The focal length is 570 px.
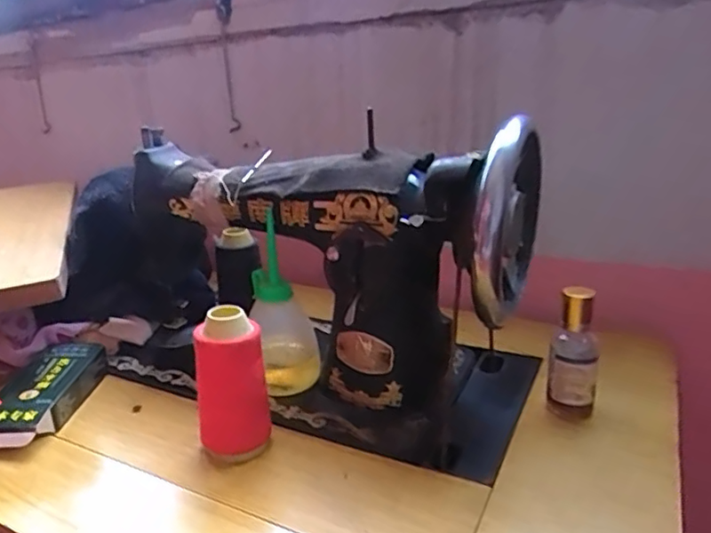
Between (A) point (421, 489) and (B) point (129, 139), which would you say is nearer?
(A) point (421, 489)

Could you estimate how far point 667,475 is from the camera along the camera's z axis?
1.214ft

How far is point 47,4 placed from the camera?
75.2 centimetres

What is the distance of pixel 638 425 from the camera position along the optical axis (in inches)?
16.84

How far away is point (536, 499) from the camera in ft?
1.17

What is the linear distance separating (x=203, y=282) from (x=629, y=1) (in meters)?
0.48

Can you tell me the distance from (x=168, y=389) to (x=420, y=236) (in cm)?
25.6

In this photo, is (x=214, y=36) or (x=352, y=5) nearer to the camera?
(x=352, y=5)

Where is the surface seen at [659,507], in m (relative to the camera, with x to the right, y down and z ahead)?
(0.171, 0.138, 0.345)

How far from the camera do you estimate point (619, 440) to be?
1.358 ft

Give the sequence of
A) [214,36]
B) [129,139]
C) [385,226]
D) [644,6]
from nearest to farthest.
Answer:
[385,226] → [644,6] → [214,36] → [129,139]

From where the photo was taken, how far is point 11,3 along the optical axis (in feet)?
2.58

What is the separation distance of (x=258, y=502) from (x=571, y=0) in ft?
1.58

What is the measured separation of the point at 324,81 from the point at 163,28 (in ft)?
0.73

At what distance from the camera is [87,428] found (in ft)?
1.41

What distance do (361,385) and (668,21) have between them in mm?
403

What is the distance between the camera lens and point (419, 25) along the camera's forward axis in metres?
0.57

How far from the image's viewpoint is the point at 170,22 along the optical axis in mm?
679

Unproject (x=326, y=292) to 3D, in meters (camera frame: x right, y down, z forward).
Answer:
(-0.037, 0.032, 0.689)

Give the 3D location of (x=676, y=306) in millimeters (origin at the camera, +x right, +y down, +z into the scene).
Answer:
(325, 41, 628)

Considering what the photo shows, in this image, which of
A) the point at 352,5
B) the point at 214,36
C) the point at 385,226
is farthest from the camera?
the point at 214,36

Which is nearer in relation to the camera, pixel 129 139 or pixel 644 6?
pixel 644 6

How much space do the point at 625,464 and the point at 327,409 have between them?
0.679 feet
